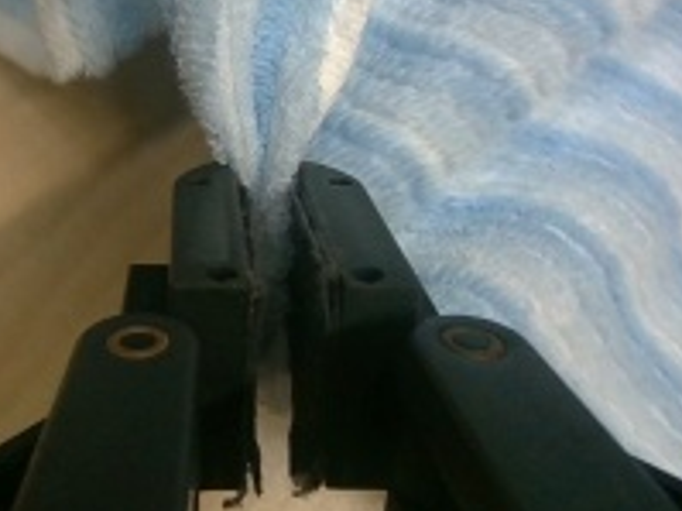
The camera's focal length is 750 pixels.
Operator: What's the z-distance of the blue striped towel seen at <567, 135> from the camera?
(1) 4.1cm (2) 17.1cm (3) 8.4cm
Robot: (2)
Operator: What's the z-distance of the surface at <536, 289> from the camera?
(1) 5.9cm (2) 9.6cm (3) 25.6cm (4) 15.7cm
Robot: (4)
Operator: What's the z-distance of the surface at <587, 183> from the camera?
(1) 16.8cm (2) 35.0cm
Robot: (1)
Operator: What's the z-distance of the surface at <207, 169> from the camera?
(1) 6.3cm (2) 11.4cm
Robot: (2)
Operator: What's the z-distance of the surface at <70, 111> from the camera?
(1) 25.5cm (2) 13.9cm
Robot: (2)
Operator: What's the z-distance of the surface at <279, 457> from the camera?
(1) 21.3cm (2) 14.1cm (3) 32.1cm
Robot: (2)
